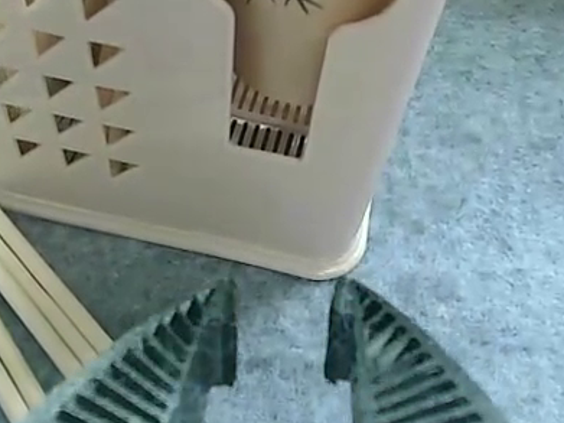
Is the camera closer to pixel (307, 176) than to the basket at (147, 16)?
No.
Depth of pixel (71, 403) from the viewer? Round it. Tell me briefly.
In camera coordinates, pixel (71, 403) has a depth of 9 cm.
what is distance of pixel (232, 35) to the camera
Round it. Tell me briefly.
The z-distance from the camera to pixel (232, 35) is 16 cm.
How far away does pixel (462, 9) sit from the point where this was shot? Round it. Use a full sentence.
From the look of it, pixel (462, 9) is 34 cm from the camera.
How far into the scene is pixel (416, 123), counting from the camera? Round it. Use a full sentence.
From the viewpoint of this photo, pixel (416, 123) is 28 cm away.
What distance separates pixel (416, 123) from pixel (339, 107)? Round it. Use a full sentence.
Taking depth into account, pixel (416, 123) and pixel (339, 107) are 12 cm apart.
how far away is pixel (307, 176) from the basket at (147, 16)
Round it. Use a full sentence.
The straight-line distance between the basket at (147, 16) and pixel (307, 176) is 6 cm.
